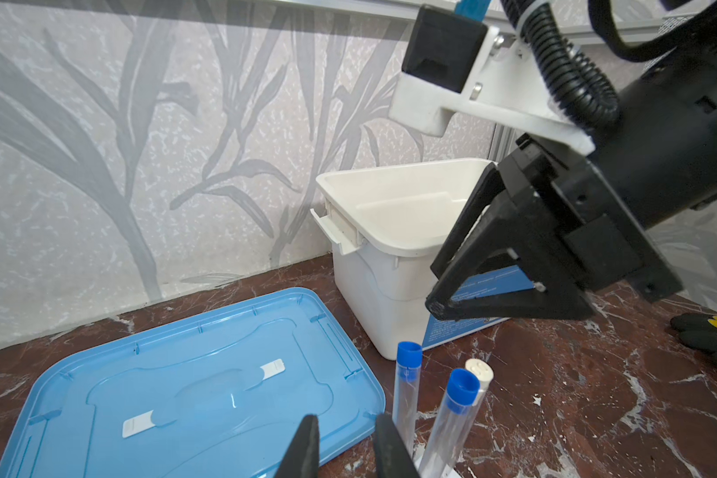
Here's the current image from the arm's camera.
Laterally, the white cap at (477, 365) lies away from the gripper tips by 76 mm right.
The test tube at (441, 453) sits 123 mm from the gripper's fingertips.
The remaining forward travel before the fingers are even with the white cap at (477, 365) is 66 mm.
